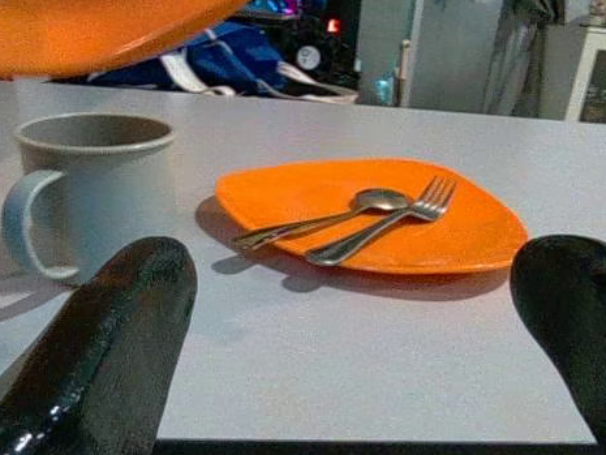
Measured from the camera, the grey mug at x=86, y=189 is 25.8 centimetres away.
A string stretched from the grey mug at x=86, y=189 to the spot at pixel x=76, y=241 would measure 2.9 centimetres.
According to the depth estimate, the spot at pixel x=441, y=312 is 28.3 centimetres from the camera.
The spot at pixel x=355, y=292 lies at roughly 29.6 centimetres from the camera.
